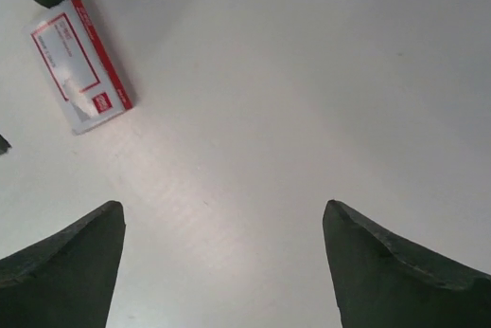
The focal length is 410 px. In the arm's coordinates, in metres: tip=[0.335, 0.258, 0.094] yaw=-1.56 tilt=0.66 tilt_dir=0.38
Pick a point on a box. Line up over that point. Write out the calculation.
Box: at (83, 79)
Spot straight below the gripper: (265, 151)
Gap right in the image ≈ -0.105 m
Gap up in the image ≈ 0.038 m
Image right, in the arm's axes = (cos(yaw), sin(yaw)) = (cos(-1.56), sin(-1.56)) = (0.011, -1.000)
Image up, in the arm's axes = (-sin(yaw), cos(yaw)) = (1.000, 0.011)
Move = gap right * image right + gap up * image up = -0.105 * (0.011, -1.000) + 0.038 * (1.000, 0.011) = (0.037, 0.105) m
Goal = tip + move = (0.335, 0.258) + (0.037, 0.105) = (0.372, 0.363) m
Length of the move = sqrt(0.037^2 + 0.105^2) = 0.111 m
Lined up already (within 0.02 m)? 0.111 >= 0.02, so no
